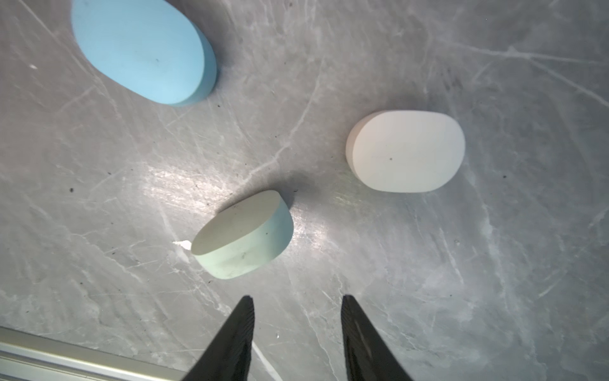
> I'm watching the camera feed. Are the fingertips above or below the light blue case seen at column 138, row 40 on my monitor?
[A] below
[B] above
A
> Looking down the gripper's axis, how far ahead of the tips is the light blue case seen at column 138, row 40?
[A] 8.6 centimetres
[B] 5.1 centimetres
B
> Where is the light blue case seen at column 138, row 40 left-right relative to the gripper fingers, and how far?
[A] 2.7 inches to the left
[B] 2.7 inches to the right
A
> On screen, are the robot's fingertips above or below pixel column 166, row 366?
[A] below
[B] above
B
